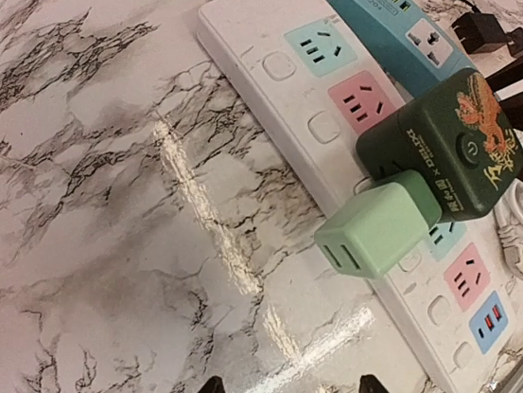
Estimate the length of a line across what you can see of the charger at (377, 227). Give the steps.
Physical span ~ 5.4 cm
Endpoints: (334, 267), (426, 183)
Span in pixels = sqrt((426 - 334)**2 + (267 - 183)**2) = 125 px
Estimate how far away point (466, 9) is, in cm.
24.9
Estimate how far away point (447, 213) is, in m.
0.12
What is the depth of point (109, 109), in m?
0.16
